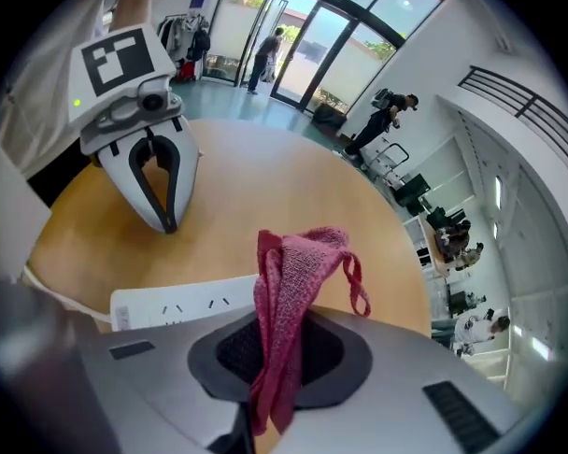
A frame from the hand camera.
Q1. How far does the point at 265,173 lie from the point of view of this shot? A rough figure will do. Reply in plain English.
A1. 0.26 m or so.

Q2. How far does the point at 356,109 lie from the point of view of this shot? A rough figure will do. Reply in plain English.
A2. 2.17 m or so.

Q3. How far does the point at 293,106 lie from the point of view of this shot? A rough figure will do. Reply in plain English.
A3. 2.60 m or so.

